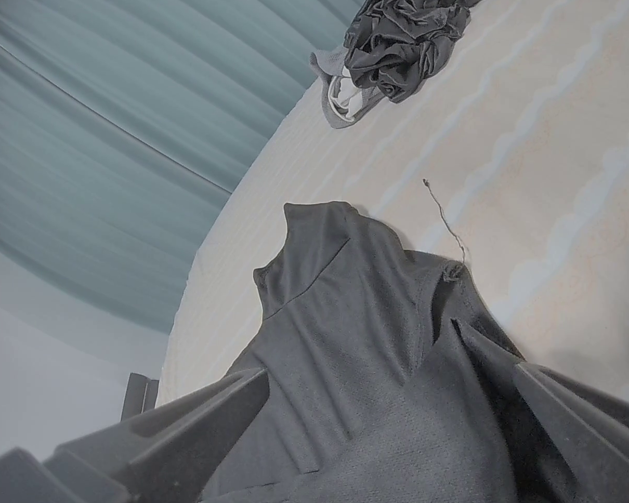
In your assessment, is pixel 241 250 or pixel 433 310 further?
pixel 241 250

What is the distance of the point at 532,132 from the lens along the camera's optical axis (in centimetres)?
13.1

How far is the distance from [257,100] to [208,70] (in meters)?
0.32

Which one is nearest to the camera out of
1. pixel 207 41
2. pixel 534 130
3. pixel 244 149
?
pixel 534 130

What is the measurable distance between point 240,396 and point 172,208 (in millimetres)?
1941

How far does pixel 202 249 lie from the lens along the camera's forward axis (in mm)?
1490

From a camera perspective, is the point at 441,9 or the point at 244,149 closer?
the point at 441,9

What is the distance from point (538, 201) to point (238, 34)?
1.62m

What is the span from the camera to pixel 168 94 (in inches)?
52.20

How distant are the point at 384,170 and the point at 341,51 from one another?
0.897 ft

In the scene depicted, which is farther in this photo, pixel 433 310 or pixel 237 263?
pixel 237 263

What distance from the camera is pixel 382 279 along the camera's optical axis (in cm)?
19.6

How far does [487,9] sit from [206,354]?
2.535 feet

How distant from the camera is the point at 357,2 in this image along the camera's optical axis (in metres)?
1.11

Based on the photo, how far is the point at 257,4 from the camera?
3.588 feet

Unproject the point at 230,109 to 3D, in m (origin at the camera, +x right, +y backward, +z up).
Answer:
(-0.509, -1.435, 0.783)

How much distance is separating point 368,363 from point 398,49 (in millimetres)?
340

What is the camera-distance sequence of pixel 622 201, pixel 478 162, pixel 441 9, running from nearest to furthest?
pixel 622 201, pixel 478 162, pixel 441 9

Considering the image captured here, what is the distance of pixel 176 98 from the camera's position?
4.432 ft

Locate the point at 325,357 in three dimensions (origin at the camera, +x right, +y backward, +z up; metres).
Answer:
(0.006, -0.212, -0.085)

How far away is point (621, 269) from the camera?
67 millimetres

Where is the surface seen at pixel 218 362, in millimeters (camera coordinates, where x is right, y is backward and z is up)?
(-171, -456, -189)

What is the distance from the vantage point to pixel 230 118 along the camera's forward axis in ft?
4.81
